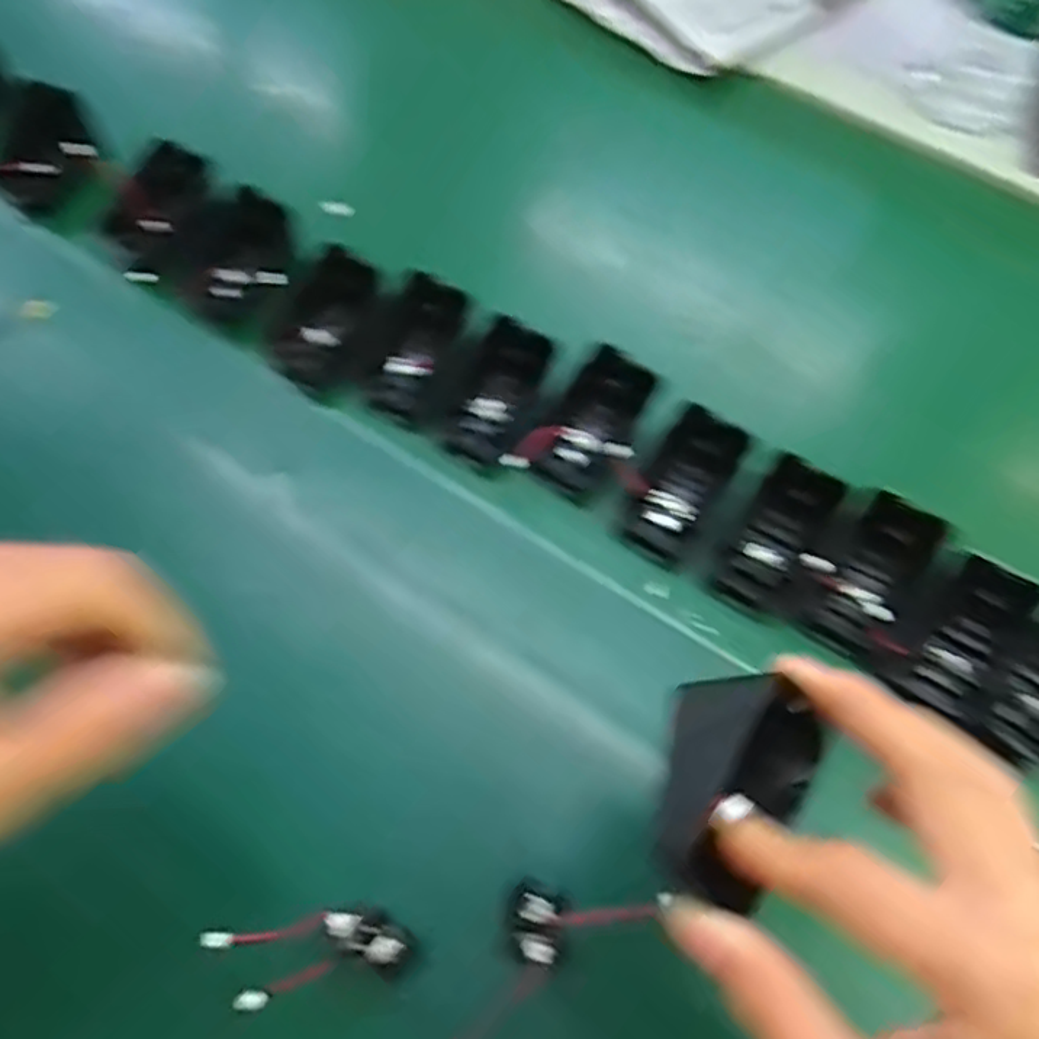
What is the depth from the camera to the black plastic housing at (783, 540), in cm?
39.7
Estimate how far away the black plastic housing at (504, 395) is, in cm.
43.0
